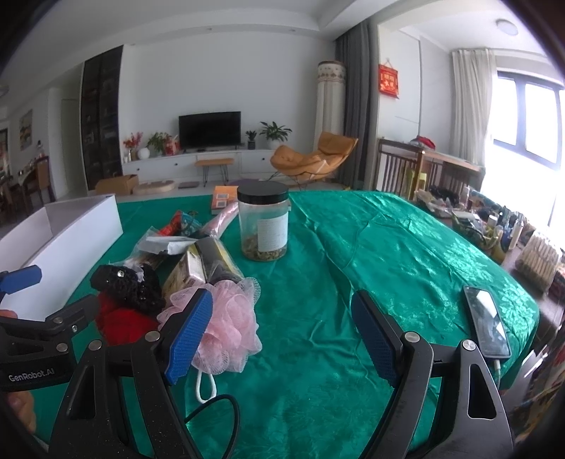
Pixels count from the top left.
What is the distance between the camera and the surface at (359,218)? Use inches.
21.4in.
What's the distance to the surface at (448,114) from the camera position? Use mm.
2119mm.
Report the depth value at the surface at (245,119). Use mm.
2659mm.
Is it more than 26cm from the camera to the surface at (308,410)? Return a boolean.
False
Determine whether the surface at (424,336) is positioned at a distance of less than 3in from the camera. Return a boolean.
False
